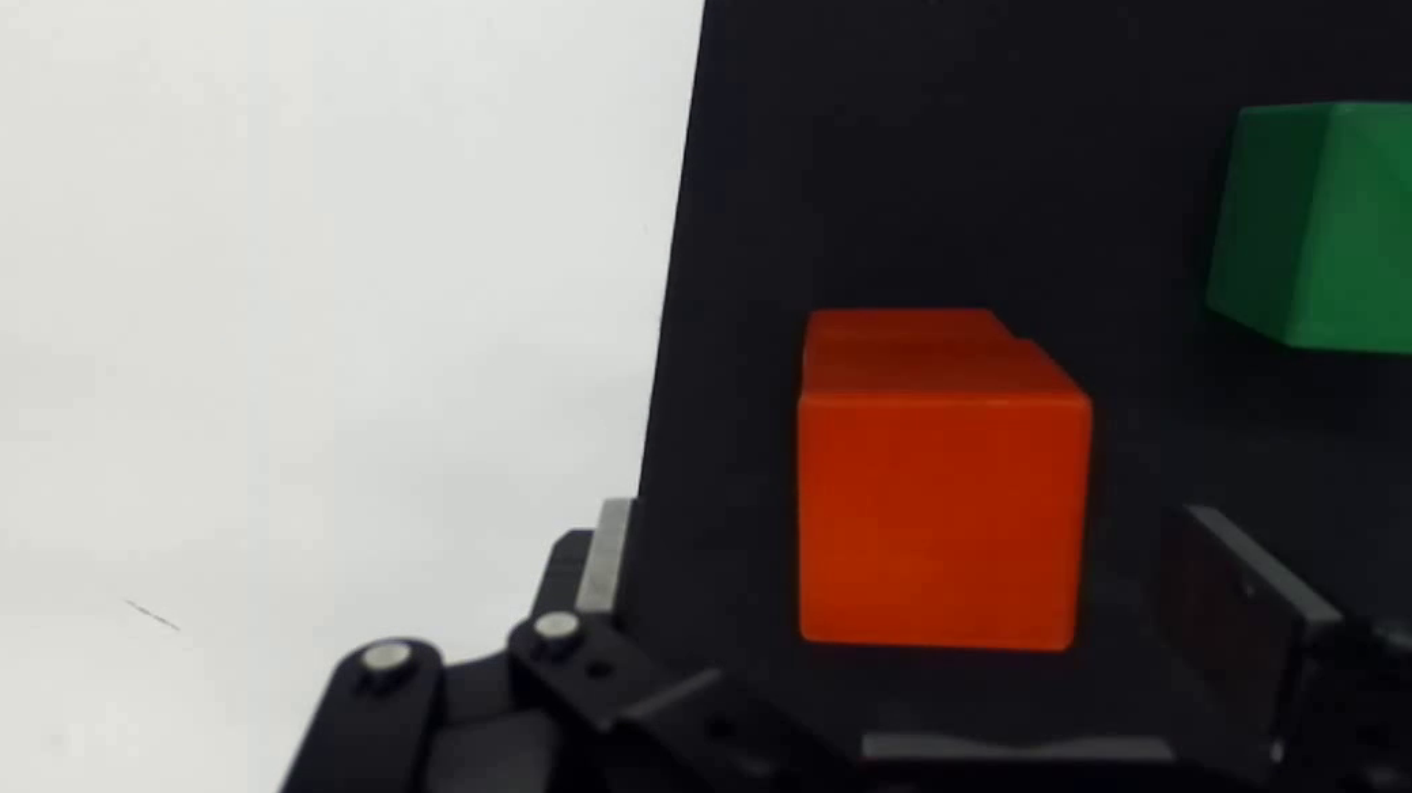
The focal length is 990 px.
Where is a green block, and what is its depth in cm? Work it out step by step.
Location: (1404, 228)
Edge pixels: (1394, 353), (1407, 103)
Span in pixels = √((1407 − 1394)² + (353 − 103)²) = 250 px
True span ≈ 5.0 cm
Distance from the camera = focal length × true span ÷ span in pixels = 990 × 5.0 ÷ 250 = 19.8 cm
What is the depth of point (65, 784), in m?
0.376
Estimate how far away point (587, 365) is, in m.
0.297
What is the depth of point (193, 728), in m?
0.360
